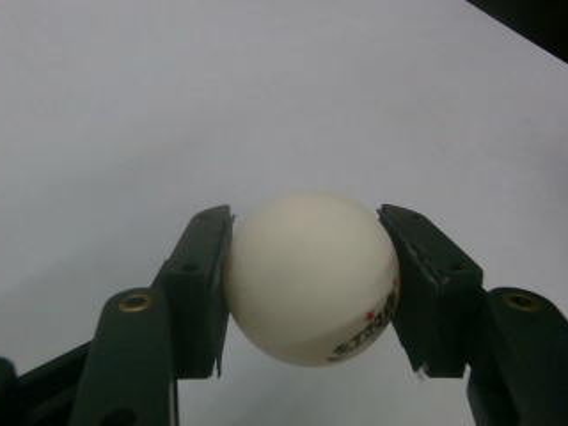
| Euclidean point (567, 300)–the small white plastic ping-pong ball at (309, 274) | 23 centimeters |
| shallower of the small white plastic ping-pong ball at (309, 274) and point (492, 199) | The small white plastic ping-pong ball at (309, 274) |
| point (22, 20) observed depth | 25 centimeters |
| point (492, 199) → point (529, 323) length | 23 centimeters |
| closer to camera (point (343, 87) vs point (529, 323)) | Point (529, 323) |
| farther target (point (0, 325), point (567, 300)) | Point (567, 300) |
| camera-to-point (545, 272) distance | 23 centimeters |
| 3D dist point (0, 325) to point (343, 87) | 26 centimeters |
